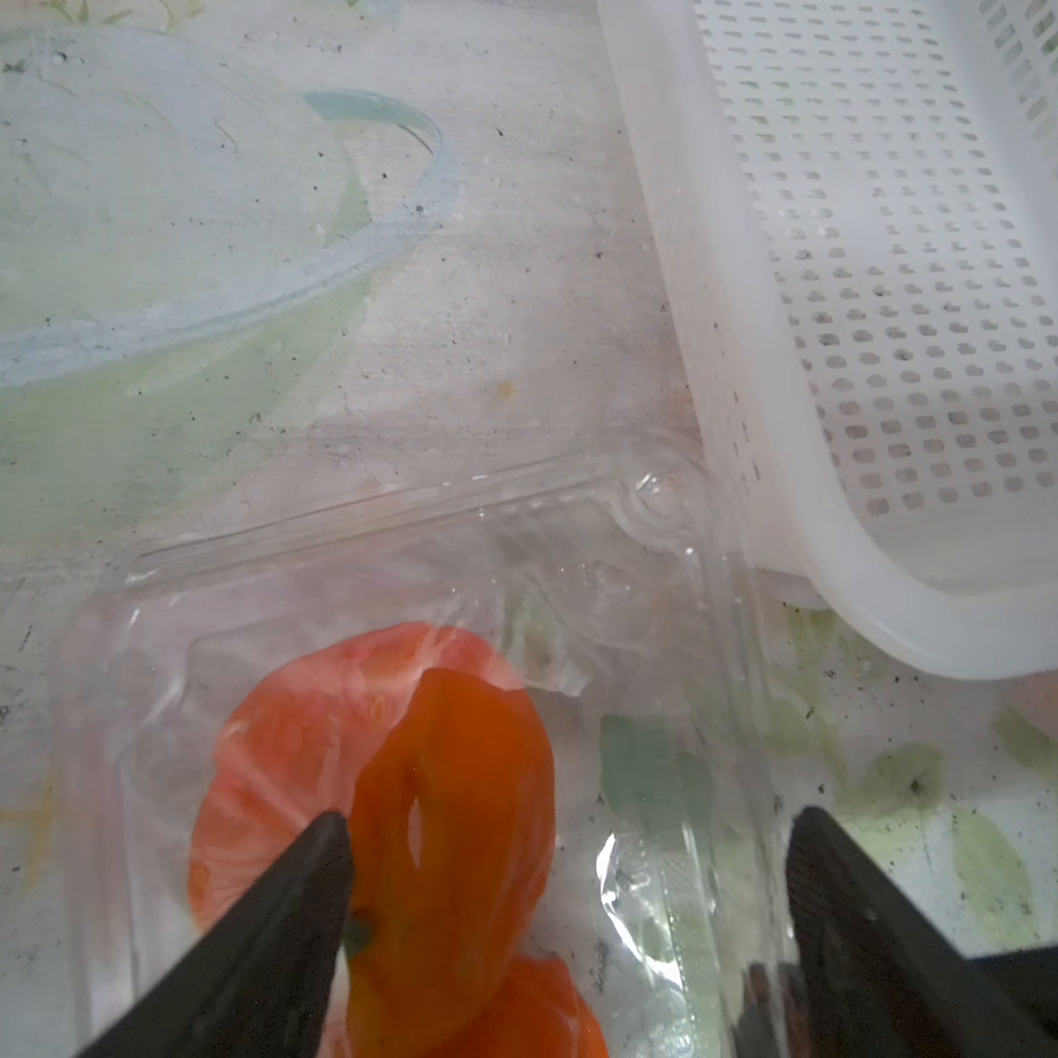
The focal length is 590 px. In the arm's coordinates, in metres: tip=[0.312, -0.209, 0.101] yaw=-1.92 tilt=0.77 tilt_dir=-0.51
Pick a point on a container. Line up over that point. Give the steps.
Container: pixel (564, 556)
Where the gripper would land: (533, 777)
Offset right in the image: about 0.009 m
Offset up in the image: about 0.065 m
Image right, in the arm's axes = (cos(yaw), sin(yaw)) = (cos(-1.92), sin(-1.92)) = (-0.342, -0.940)
Image up, in the arm's axes = (-sin(yaw), cos(yaw)) = (0.940, -0.342)
Move = offset right * image right + offset up * image up = 0.009 * (-0.342, -0.940) + 0.065 * (0.940, -0.342) = (0.058, -0.031) m
New position = tip + move = (0.312, -0.209) + (0.058, -0.031) = (0.370, -0.240) m
Distance to move = sqrt(0.058^2 + (-0.031)^2) = 0.066 m
Lined up before moving (within 0.02 m)? 0.066 >= 0.02, so no
